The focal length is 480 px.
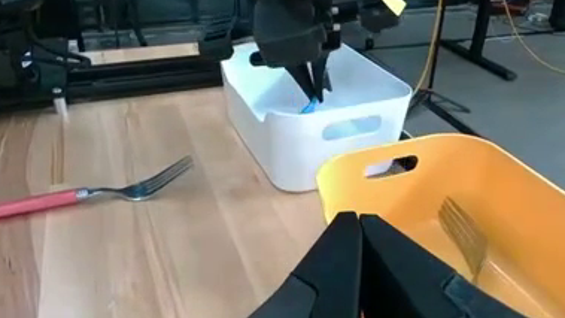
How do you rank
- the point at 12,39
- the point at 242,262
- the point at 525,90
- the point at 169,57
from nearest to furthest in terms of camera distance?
the point at 242,262, the point at 12,39, the point at 169,57, the point at 525,90

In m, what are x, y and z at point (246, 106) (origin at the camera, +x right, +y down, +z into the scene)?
(-0.033, -0.049, 0.457)

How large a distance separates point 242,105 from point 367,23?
141 mm

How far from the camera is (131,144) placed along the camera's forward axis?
509 mm

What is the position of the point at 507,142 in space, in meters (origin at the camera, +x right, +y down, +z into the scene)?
(1.096, -0.080, 2.275)

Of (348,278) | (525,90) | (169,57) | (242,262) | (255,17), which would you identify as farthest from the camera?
(525,90)

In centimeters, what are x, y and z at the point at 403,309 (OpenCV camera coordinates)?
(1.7, 2.2, 6.9)

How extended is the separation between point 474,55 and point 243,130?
121.67 inches

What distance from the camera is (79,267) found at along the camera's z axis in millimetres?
355

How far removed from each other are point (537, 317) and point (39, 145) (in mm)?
470

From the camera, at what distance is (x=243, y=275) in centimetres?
35.0

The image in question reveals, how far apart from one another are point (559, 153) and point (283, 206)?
7.247ft

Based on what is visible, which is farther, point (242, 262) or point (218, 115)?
point (218, 115)

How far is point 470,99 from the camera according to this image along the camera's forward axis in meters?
2.696

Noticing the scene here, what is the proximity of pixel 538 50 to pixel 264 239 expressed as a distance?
12.281 ft

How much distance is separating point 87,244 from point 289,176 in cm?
16.7

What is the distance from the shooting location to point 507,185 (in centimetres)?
33.3

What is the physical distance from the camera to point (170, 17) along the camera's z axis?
3690 millimetres

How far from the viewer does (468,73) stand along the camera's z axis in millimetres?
3014

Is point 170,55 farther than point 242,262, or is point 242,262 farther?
point 170,55

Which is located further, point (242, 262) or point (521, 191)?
point (242, 262)

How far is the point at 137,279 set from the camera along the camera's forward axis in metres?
0.347

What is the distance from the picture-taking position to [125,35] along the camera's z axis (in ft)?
11.421
